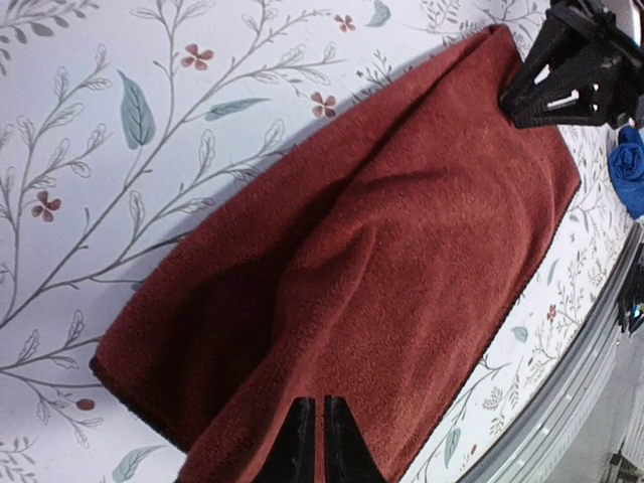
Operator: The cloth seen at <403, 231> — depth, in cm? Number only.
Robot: 15.5
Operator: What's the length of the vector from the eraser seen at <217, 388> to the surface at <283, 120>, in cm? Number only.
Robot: not in this picture
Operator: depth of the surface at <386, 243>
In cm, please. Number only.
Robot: 15.2
